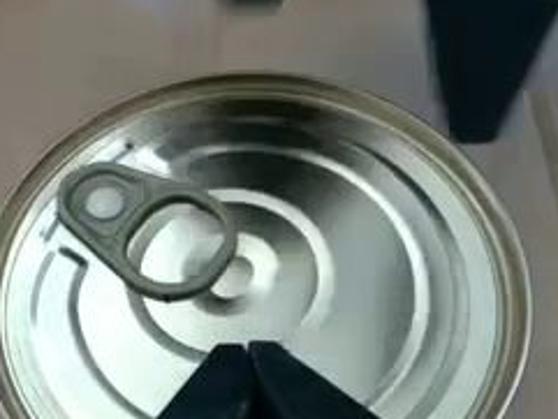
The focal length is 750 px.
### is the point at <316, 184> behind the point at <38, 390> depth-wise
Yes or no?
Yes.

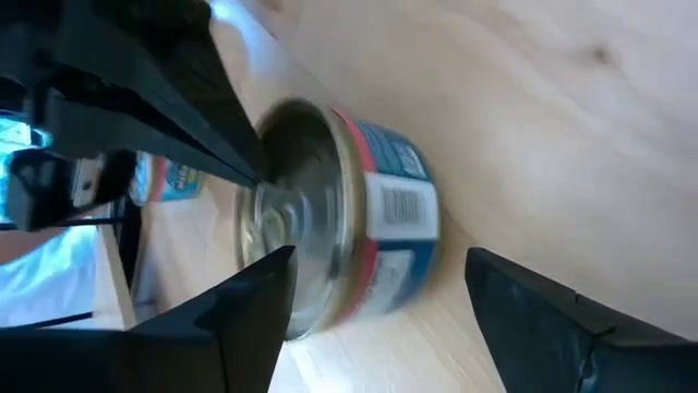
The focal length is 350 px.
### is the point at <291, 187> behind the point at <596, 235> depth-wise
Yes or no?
Yes.

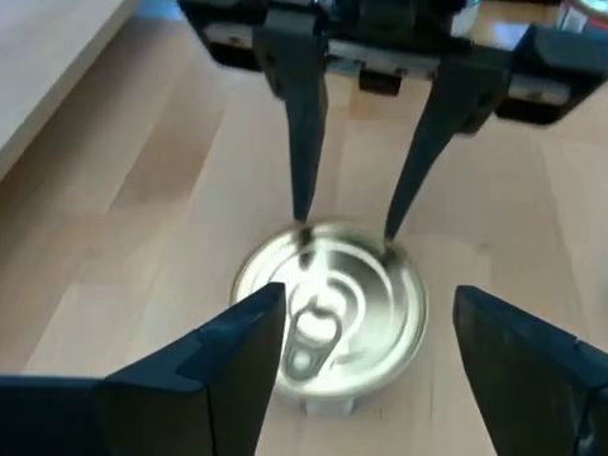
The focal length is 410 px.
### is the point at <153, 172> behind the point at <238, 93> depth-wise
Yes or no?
No.

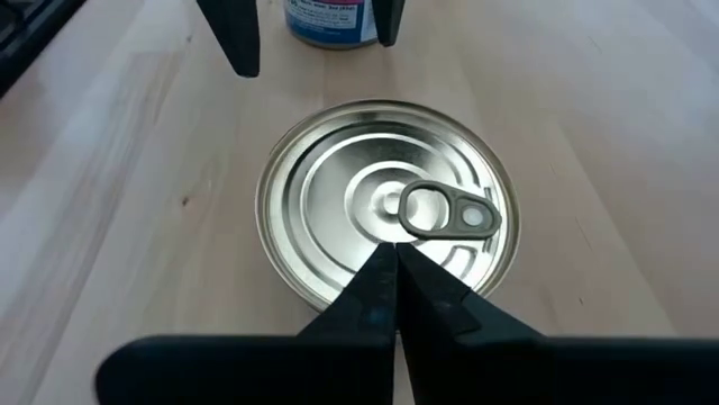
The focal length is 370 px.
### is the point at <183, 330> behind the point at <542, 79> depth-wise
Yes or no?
No.

